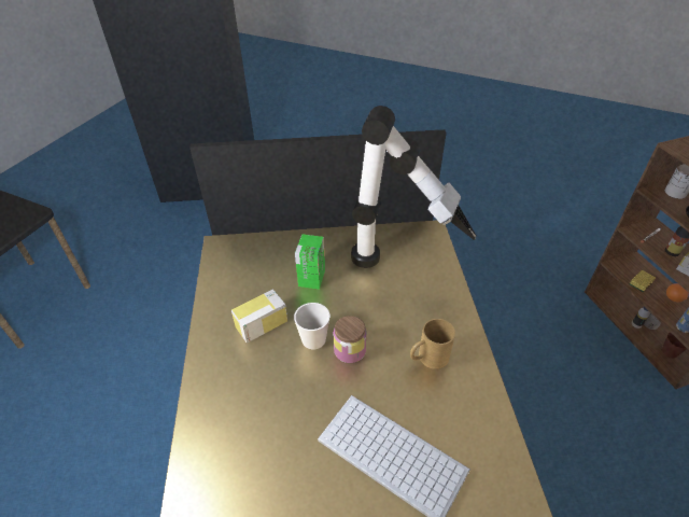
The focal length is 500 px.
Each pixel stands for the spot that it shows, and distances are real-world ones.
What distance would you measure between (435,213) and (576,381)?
1.182 metres

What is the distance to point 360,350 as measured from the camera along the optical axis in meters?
1.213

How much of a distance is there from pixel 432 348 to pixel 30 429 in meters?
1.617

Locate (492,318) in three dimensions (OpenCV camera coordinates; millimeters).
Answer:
(666, 269, 2242)

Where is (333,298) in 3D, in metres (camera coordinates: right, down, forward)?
(-0.032, 0.113, 1.394)

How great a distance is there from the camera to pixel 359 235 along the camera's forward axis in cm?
142.3

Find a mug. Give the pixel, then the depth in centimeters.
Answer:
(432,350), 118.2 centimeters

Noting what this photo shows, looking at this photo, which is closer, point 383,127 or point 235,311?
point 383,127

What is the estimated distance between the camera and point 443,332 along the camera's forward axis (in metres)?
1.237

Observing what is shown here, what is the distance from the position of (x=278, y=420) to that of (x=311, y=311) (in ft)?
0.915

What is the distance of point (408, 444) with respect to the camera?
1075 mm

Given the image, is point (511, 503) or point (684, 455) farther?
point (684, 455)

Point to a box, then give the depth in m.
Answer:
(259, 316), 1.259 m

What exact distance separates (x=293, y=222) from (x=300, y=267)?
16.81 inches

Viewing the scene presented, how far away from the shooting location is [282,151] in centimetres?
155.9

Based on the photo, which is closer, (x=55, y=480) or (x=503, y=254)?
(x=55, y=480)

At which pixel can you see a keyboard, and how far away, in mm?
(395, 458), 1054 mm

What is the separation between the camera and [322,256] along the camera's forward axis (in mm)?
1400

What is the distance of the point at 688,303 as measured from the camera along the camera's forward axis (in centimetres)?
202.7

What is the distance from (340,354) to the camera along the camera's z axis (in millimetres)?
1224
